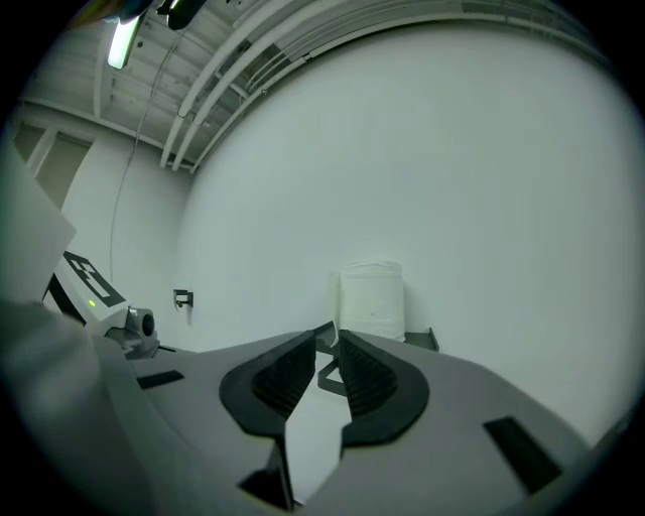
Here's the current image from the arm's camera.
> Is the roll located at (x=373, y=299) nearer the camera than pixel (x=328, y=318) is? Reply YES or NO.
YES
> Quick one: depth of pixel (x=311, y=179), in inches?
approx. 14.8 in
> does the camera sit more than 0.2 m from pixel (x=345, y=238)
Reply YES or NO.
YES
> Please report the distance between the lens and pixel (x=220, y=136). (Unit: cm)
approx. 114.4 cm
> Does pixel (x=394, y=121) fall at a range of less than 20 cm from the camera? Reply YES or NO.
NO
